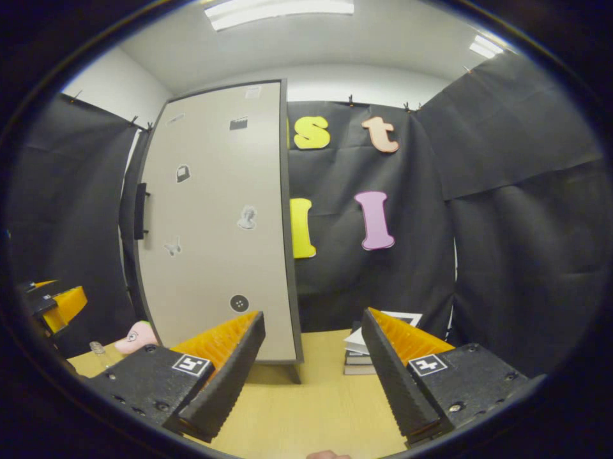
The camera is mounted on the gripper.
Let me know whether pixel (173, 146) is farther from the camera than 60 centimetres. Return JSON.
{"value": false}
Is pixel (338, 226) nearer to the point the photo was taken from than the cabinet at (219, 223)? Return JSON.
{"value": false}
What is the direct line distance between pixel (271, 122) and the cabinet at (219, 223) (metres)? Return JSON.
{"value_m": 0.290}
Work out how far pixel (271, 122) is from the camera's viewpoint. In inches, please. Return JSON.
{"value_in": 16.5}
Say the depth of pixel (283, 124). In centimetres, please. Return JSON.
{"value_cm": 40.9}
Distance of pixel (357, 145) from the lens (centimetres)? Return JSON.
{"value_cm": 96.2}
